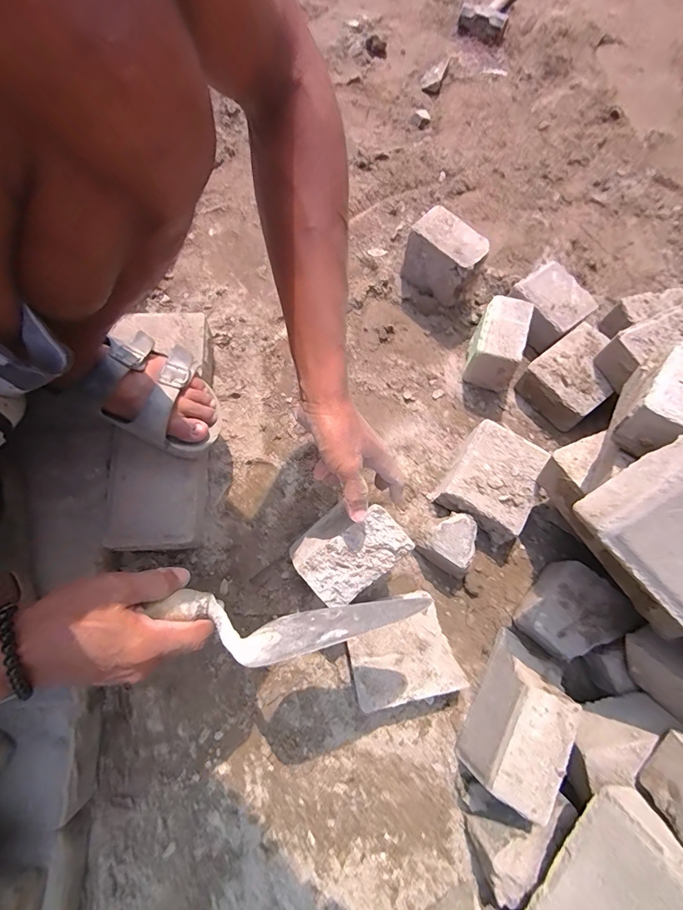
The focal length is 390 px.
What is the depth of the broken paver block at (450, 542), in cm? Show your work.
Edge pixels: (471, 517), (436, 567)
True span ≈ 8.0 cm
Span in pixels = √((471 − 436)² + (567 − 517)²) = 61 px
Distance from the camera = focal length × true span ÷ span in pixels = 390 × 8.0 ÷ 61 = 51.1 cm
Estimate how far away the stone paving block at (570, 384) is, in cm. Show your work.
Edge pixels: (530, 406), (608, 339)
True span ≈ 15.7 cm
Span in pixels = √((608 − 530)² + (406 − 339)²) = 103 px
Distance from the camera = focal length × true span ÷ span in pixels = 390 × 15.7 ÷ 103 = 59.4 cm
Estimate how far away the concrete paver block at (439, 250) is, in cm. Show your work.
Edge pixels: (464, 222), (418, 291)
True span ≈ 13.3 cm
Span in pixels = √((464 − 418)² + (291 − 222)²) = 83 px
Distance from the camera = focal length × true span ÷ span in pixels = 390 × 13.3 ÷ 83 = 62.5 cm
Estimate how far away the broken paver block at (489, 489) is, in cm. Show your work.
Edge pixels: (547, 451), (490, 539)
True span ≈ 14.4 cm
Span in pixels = √((547 − 490)² + (539 − 451)²) = 105 px
Distance from the camera = focal length × true span ÷ span in pixels = 390 × 14.4 ÷ 105 = 53.5 cm
